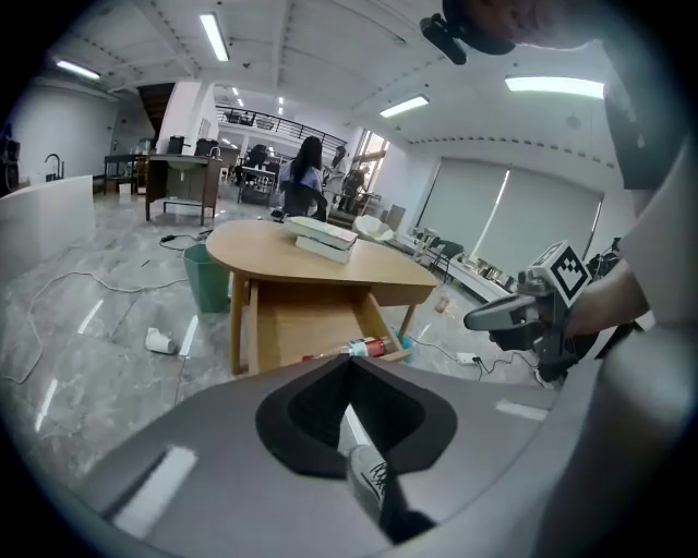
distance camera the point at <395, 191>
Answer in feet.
It's 15 ft away.
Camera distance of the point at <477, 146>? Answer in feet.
It's roughly 8 ft from the lens.
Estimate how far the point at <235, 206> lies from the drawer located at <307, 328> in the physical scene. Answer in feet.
Roughly 11 ft.
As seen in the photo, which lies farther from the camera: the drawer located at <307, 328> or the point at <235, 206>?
The point at <235, 206>, it's more distant.
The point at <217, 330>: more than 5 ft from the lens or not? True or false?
false
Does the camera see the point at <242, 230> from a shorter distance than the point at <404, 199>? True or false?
true
